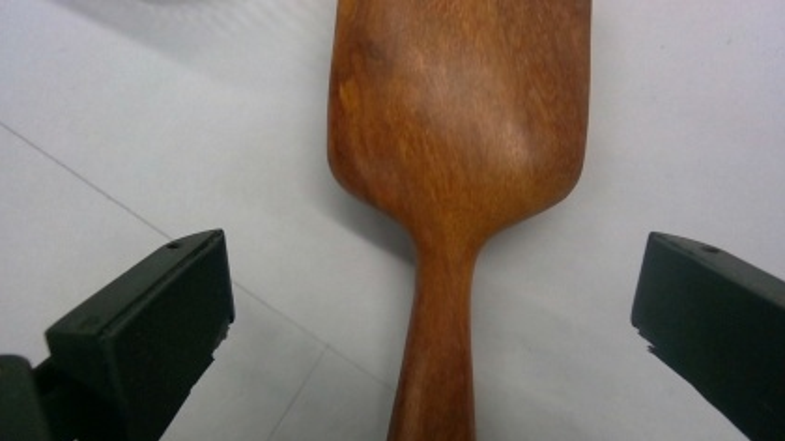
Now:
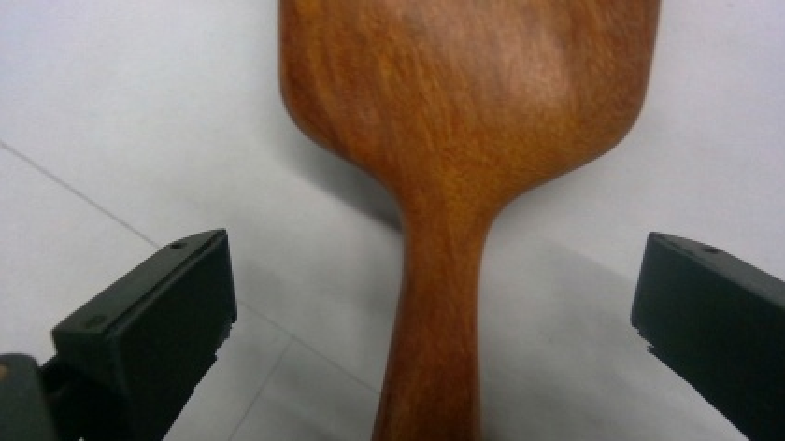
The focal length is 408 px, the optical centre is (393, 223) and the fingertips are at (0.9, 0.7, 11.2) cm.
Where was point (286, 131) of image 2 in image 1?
[327, 187]
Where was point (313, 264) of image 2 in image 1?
[343, 288]
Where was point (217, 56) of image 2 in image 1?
[274, 132]
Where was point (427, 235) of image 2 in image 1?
[432, 260]
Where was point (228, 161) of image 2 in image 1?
[279, 209]
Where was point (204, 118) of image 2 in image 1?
[262, 176]
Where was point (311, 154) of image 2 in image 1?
[345, 205]
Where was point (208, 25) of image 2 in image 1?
[267, 109]
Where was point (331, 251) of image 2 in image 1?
[359, 278]
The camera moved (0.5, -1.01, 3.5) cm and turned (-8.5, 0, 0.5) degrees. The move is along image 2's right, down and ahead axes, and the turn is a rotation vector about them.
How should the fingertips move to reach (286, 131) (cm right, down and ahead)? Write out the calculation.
Same point in image 1: (327, 187)
Lens distortion: small
Corrected for the turn = (327, 187) rotated by (8.5, 0, -0.5) degrees = (325, 125)
Parallax in x = 325 - 286 = 39 px
Pixels from centre = 325 - 393 = -68 px
Depth = (focal length * move right - pixels from centre * move ahead) / parallax = (408 * 0.5 - (-68) * 3.5) / 39 = (204 - (-238)) / 39 = 442 / 39 = 11.3 cm
Right of the camera = (x - centre x) * depth / focal length = (286 - 393) * 11.3 / 408 = -3.0 cm
Down from the camera = (y - centre y) * depth / focal length = (131 - 223) * 11.3 / 408 = -2.5 cm
From the fingertips = (right, down, depth) - fingertips = (-3.0, -2.5, 11.3) - (0.9, 0.7, 11.2) = (-3.9, -3.2, 0.1) cm
Would the fingertips close on that exact spot? no
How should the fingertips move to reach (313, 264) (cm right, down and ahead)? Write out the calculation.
Same point in image 1: (343, 288)
Lens distortion: small
Corrected for the turn = (343, 288) rotated by (8.5, 0, -0.5) degrees = (344, 227)
Parallax in y = 227 - 264 = -37 px
Pixels from centre = 227 - 223 = 4 px
Depth = (focal length * move down - pixels from centre * move ahead) / parallax = (408 * (-1.01) - 4 * 3.5) / (-37) = (-412.08 - 14) / (-37) = -426.08 / (-37) = 11.5 cm
Right of the camera = (x - centre x) * depth / focal length = (313 - 393) * 11.5 / 408 = -2.3 cm
Down from the camera = (y - centre y) * depth / focal length = (264 - 223) * 11.5 / 408 = 1.2 cm
From the fingertips = (right, down, depth) - fingertips = (-2.3, 1.2, 11.5) - (0.9, 0.7, 11.2) = (-3.2, 0.5, 0.3) cm
Would the fingertips close on that exact spot? maybe
